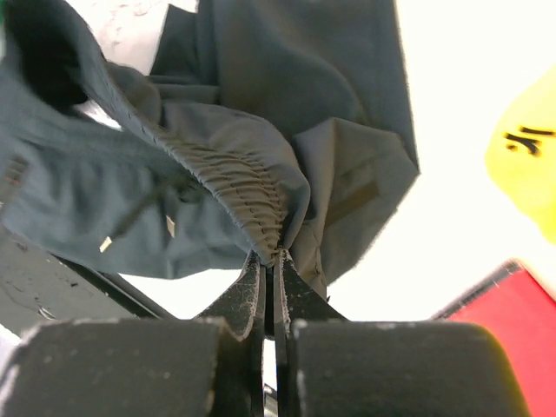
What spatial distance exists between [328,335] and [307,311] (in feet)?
0.161

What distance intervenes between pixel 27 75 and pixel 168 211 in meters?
0.142

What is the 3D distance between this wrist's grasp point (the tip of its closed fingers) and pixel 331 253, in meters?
0.145

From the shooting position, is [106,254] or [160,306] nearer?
[106,254]

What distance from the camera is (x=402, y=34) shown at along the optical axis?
287 millimetres

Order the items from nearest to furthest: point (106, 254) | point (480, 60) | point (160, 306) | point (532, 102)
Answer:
1. point (532, 102)
2. point (480, 60)
3. point (106, 254)
4. point (160, 306)

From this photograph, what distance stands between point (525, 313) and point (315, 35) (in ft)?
0.987

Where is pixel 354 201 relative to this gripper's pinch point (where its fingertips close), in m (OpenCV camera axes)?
(0.068, -0.027, 0.136)

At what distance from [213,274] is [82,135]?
179 millimetres

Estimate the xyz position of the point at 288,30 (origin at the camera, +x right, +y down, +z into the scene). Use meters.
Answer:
(0.010, -0.148, 0.280)

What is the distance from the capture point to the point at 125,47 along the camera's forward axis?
0.319 m

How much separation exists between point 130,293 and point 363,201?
0.875 feet

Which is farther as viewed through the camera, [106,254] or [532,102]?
[106,254]

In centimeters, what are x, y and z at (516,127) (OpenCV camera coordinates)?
(18.8, -6.4, 26.2)

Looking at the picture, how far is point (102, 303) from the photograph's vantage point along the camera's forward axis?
0.374 metres

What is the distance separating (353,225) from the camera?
290 millimetres

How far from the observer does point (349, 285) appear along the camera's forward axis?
33.4 cm

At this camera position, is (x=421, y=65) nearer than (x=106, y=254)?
Yes

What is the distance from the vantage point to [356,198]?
285 mm

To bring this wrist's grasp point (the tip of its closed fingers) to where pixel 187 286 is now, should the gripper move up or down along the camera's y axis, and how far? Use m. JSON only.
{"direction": "down", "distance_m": 0.060}

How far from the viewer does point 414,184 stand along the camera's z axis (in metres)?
0.309

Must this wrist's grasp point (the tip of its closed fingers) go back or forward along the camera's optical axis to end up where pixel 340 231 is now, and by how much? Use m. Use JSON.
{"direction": "forward", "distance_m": 0.137}

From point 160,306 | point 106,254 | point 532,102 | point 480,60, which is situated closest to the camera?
point 532,102

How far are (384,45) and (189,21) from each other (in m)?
0.170

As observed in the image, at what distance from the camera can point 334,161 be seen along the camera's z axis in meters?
0.267

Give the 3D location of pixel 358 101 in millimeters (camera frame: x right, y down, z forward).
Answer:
(68, -89, 280)

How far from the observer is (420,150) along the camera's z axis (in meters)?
0.303
